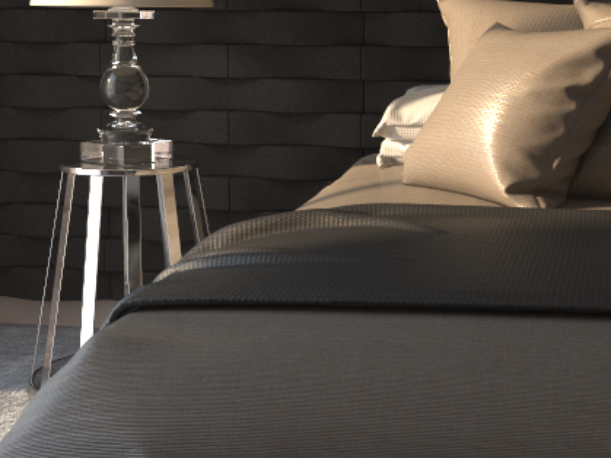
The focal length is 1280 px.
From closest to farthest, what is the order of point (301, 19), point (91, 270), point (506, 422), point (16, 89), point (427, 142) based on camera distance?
point (506, 422) → point (427, 142) → point (91, 270) → point (301, 19) → point (16, 89)

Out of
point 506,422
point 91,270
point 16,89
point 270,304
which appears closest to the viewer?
point 506,422

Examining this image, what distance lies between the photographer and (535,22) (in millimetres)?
2999

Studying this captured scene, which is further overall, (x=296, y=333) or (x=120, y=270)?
(x=120, y=270)

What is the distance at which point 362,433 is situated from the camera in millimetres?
1623

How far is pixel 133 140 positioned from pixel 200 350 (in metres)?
1.66

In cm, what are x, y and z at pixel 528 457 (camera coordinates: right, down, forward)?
(27, 28, 156)

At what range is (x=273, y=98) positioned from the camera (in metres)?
3.80

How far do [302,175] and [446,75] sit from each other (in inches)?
20.5

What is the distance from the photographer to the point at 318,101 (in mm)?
3770

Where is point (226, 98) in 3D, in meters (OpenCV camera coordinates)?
(-0.23, -0.39, 3.87)

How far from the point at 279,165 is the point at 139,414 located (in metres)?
2.16

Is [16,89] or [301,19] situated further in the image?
[16,89]

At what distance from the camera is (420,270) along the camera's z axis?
1.94 metres

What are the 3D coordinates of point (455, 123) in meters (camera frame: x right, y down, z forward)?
(0.31, -0.22, 2.65)

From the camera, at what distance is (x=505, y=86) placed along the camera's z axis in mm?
2589

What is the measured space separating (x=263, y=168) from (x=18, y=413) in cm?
102

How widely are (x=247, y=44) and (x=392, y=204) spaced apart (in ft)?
5.07

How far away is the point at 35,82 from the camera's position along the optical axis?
3.96m

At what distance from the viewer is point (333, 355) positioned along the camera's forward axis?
1725 millimetres

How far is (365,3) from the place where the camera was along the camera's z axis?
12.1 feet

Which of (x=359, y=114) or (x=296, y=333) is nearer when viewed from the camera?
(x=296, y=333)

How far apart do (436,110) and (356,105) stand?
1044 mm
